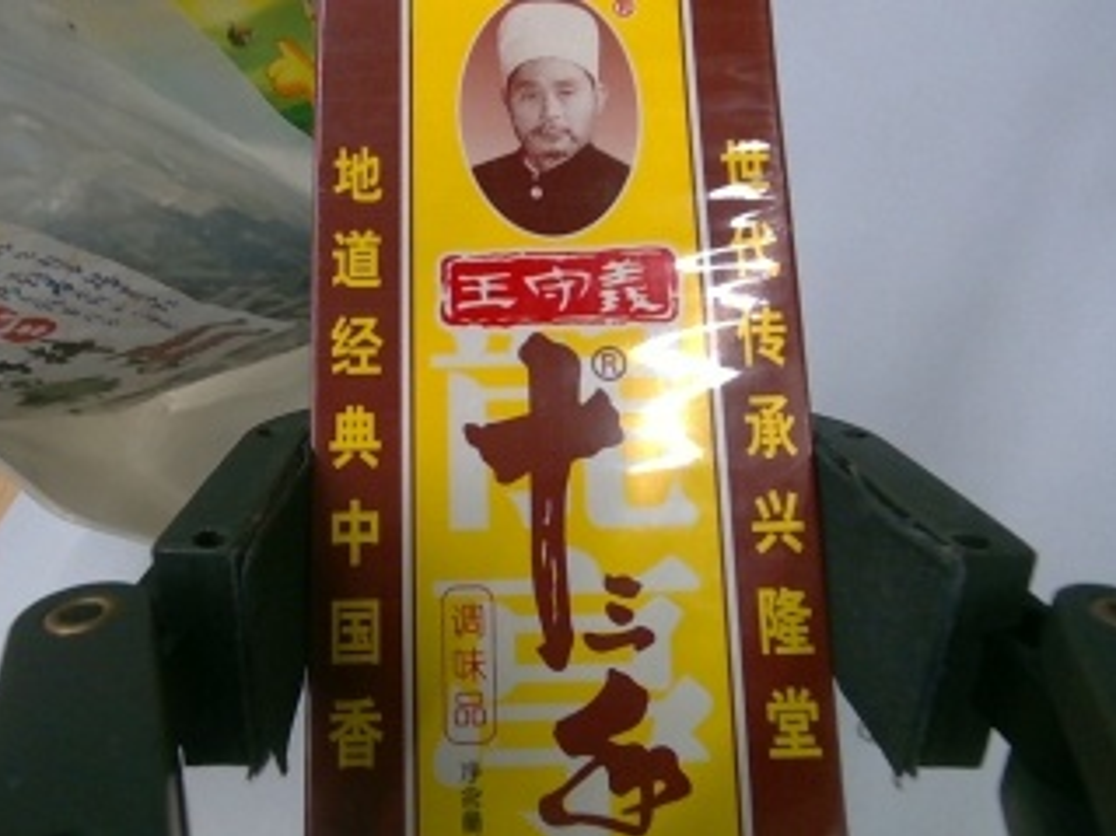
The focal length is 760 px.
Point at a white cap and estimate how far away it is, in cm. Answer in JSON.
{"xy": [571, 40], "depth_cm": 8.6}
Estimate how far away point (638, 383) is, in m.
0.079
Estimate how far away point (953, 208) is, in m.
0.227
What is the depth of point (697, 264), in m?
0.081
